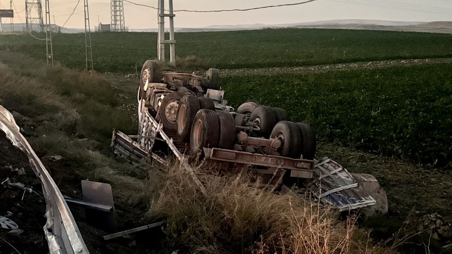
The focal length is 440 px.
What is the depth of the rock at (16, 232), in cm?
434.4
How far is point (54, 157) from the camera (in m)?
7.355
